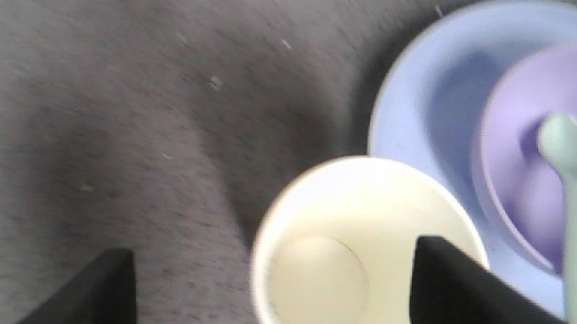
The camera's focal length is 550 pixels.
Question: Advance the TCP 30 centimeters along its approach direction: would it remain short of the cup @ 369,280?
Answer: Nope

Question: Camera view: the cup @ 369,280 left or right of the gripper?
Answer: The answer is right.

